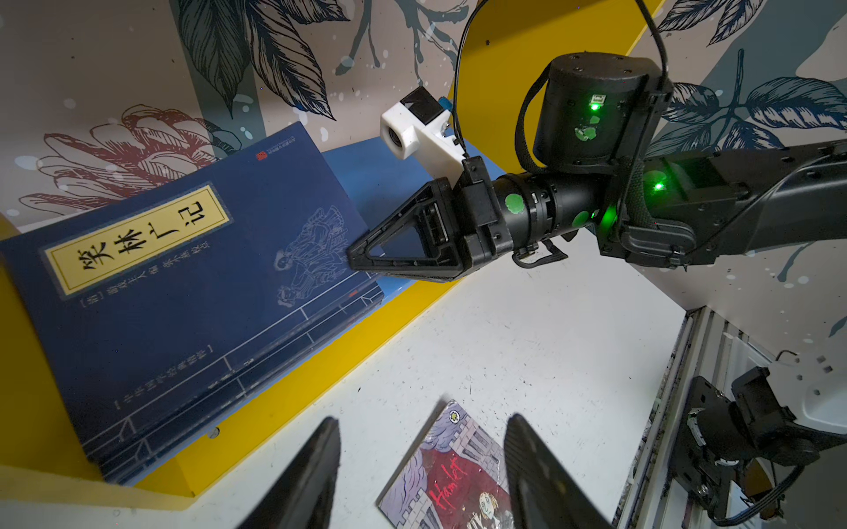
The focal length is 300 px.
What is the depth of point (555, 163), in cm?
21.5
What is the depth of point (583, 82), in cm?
17.9
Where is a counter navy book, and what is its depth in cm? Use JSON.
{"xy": [183, 291], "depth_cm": 18.9}
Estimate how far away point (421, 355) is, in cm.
40.7
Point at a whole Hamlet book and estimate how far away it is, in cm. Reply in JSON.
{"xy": [448, 491], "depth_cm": 31.9}
